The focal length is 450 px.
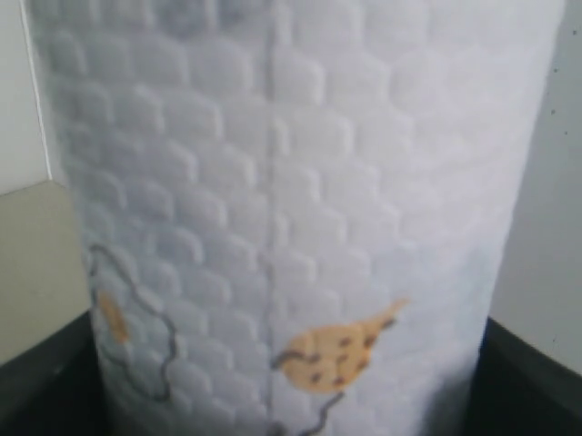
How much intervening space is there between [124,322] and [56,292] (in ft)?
1.64

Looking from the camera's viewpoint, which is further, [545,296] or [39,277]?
[39,277]

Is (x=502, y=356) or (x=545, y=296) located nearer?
(x=502, y=356)

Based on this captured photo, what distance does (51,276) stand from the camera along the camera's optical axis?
1.718 feet

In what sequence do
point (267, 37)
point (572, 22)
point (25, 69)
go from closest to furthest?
point (267, 37)
point (572, 22)
point (25, 69)

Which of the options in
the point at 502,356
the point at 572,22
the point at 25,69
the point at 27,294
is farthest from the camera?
the point at 25,69

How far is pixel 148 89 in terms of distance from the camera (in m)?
0.05

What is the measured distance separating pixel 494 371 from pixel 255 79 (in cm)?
6.3

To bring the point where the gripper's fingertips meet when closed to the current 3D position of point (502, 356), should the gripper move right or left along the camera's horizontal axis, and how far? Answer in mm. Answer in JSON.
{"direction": "right", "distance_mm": 35}

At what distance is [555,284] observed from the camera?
0.30m

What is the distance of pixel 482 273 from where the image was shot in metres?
0.07

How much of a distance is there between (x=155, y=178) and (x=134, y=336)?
0.083ft

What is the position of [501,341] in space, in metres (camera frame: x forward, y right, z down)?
(0.077, 0.036, 0.024)

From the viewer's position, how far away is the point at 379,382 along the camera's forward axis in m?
0.07

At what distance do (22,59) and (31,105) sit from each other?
66 mm

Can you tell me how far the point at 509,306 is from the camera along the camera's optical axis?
0.33 m

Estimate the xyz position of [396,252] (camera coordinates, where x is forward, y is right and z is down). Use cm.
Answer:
(5.8, 1.4, 0.7)

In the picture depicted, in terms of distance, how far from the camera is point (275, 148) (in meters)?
0.05

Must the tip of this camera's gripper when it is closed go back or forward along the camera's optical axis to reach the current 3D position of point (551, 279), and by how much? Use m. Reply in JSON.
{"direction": "forward", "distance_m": 0.183}

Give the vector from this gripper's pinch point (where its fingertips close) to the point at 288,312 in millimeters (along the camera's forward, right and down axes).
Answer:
(-62, 0, -17)

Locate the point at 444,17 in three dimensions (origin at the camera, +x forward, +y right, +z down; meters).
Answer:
(0.049, 0.017, -0.019)

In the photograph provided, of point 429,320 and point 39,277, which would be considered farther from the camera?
point 39,277

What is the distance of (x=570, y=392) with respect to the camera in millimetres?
66

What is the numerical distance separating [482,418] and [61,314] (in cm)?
47.9

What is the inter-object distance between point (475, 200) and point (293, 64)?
0.03 metres

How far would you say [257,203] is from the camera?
5.4 cm

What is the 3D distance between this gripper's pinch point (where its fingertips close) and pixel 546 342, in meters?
0.28
